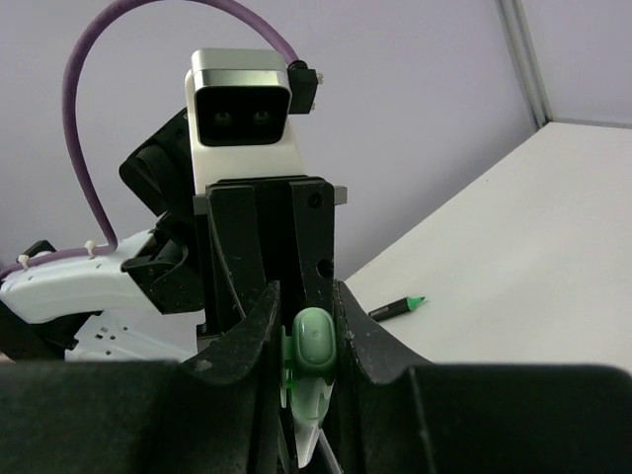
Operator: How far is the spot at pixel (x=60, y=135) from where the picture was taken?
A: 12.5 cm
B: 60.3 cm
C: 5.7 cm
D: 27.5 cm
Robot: B
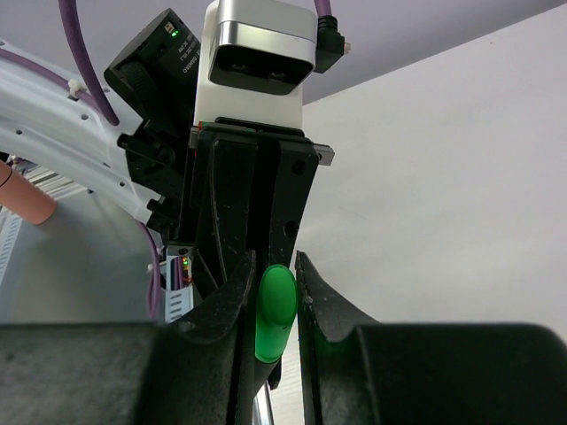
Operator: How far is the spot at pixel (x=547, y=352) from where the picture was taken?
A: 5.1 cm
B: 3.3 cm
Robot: B
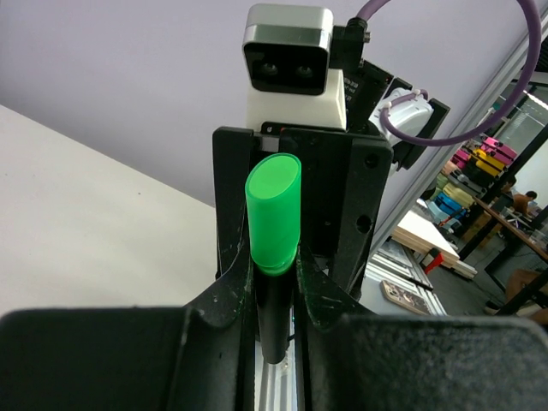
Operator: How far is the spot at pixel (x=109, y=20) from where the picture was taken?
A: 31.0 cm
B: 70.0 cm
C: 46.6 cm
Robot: B
